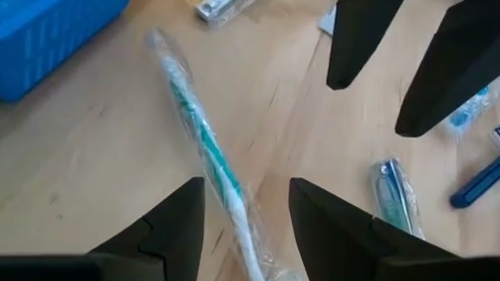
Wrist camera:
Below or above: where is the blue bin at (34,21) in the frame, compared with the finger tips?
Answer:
above
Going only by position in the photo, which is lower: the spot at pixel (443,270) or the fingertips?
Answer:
the spot at pixel (443,270)
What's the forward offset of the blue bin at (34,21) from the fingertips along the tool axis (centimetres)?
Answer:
1.3 cm
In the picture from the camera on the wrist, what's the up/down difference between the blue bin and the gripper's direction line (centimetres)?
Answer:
up: 5.6 cm
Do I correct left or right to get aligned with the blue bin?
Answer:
left
